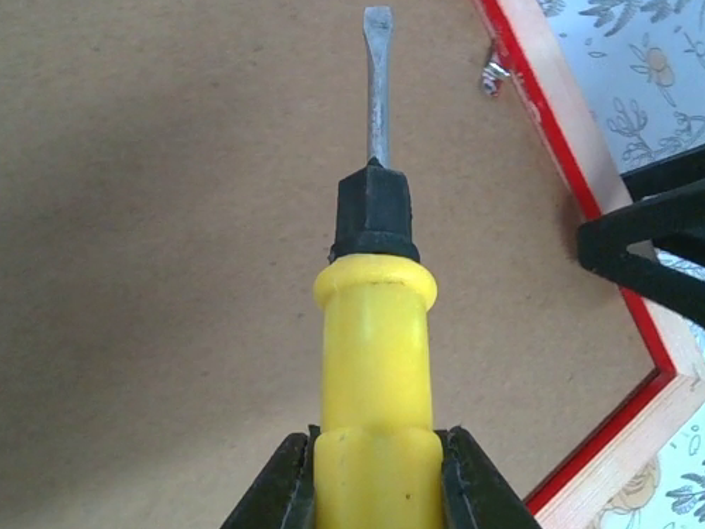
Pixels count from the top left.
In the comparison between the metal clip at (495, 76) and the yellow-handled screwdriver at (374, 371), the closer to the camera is the yellow-handled screwdriver.
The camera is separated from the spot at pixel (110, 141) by 148mm.
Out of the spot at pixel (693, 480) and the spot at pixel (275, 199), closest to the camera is the spot at pixel (275, 199).
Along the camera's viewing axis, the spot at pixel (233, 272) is 158mm out.
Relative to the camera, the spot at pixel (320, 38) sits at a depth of 173mm.
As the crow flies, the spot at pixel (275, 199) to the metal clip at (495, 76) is 88mm.
